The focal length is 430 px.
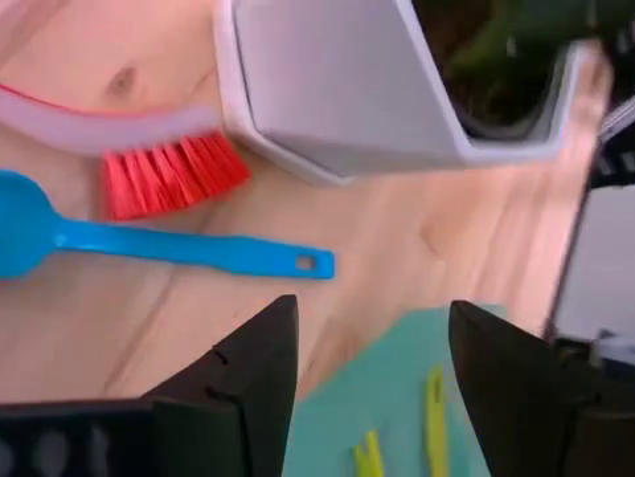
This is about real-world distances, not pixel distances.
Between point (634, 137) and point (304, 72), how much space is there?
0.681 metres

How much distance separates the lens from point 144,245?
0.202 m

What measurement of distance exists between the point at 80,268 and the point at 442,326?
26.4cm

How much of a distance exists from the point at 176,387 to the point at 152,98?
0.185 metres

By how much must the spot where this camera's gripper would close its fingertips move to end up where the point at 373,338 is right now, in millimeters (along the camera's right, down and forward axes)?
(24, 51, 193)

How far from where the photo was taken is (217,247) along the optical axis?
0.224m

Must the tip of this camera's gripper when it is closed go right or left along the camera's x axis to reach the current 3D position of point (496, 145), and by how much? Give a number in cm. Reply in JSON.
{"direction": "right", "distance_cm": 5.2}

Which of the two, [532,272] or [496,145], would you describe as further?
[532,272]

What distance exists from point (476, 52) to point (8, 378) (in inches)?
8.92

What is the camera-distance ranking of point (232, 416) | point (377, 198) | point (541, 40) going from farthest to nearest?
1. point (377, 198)
2. point (541, 40)
3. point (232, 416)

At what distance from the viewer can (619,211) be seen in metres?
2.606

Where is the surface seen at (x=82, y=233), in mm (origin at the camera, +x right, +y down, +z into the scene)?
(-99, -2, 186)

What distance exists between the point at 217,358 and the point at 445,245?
30.3cm

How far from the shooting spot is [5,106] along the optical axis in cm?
16.6

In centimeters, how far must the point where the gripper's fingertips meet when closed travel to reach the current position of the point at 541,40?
11.3

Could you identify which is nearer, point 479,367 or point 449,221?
point 479,367

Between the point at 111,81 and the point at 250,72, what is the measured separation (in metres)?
0.064

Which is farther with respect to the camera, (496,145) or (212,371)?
(496,145)

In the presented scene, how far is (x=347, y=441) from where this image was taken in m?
0.286

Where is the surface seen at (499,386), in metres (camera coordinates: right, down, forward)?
(0.034, 0.027, 0.077)

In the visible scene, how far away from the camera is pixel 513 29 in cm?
14.5

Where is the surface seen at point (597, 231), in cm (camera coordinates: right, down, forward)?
(164.9, -4.3, 242.1)

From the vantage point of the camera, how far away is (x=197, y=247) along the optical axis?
0.715 ft

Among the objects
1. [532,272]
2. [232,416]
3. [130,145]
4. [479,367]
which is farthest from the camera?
[532,272]

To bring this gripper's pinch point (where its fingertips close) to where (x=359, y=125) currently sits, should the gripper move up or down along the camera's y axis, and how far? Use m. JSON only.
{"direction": "up", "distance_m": 0.065}

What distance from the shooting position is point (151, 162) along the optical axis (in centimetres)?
18.9

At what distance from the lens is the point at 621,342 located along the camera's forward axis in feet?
4.359
